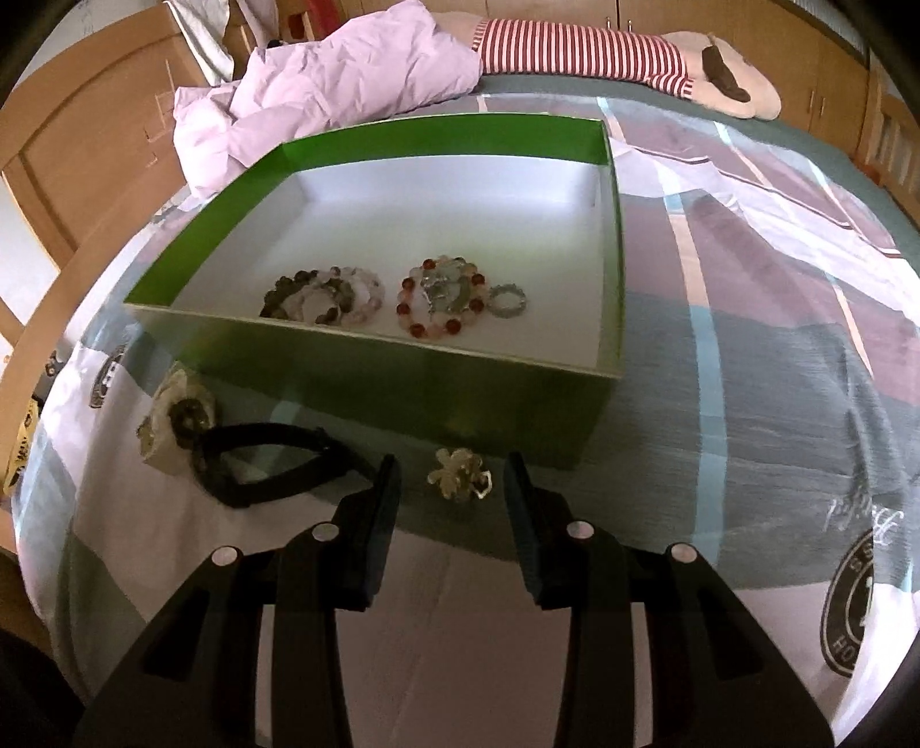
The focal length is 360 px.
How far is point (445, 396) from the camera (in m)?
0.109
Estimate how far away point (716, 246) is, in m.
0.188
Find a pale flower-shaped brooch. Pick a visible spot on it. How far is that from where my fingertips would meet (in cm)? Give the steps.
Where the fingertips would meet: pixel (457, 472), depth ≈ 12.9 cm
Pale flower-shaped brooch: pixel (460, 475), depth ≈ 13.1 cm
Ahead = object depth - fingertip depth = 13.1 - 12.9 = 0.2 cm
Right of the fingertips ≈ 0.1 cm
Down from the fingertips ≈ 0.2 cm
Distance = sqrt(ahead^2 + right^2 + down^2) = sqrt(0.2^2 + 0.1^2 + 0.2^2) = 0.3 cm
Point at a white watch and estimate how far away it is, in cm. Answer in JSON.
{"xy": [173, 420], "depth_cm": 14.5}
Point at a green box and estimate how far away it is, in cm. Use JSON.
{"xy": [403, 397], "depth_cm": 11.9}
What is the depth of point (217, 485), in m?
0.130
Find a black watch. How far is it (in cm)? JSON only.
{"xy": [259, 466], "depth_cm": 15.4}
